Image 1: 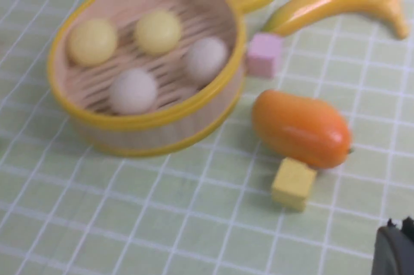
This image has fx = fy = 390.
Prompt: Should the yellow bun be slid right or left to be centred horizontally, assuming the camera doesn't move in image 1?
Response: right

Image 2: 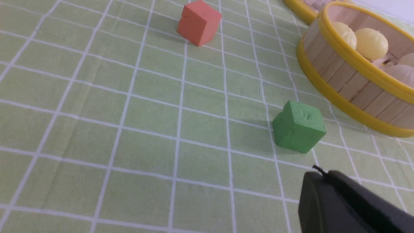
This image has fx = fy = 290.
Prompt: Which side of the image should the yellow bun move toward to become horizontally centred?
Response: left

